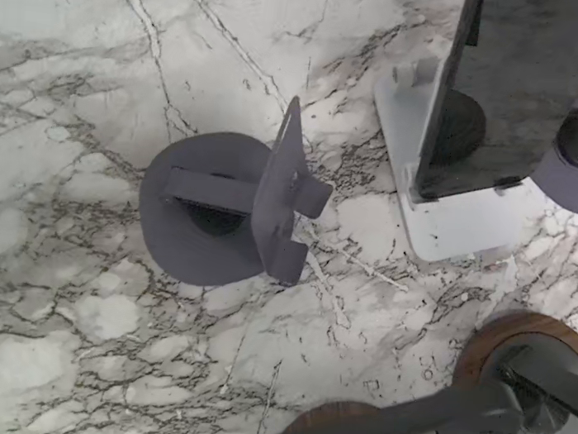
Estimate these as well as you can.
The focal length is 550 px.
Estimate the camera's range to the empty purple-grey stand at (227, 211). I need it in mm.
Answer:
320mm.
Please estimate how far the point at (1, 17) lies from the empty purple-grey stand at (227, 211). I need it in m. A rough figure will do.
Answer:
Best guess: 0.17m.
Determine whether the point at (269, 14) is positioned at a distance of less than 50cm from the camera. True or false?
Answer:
True
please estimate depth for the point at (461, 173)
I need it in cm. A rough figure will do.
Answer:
Roughly 28cm from the viewpoint.
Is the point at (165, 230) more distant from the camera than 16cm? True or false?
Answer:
True
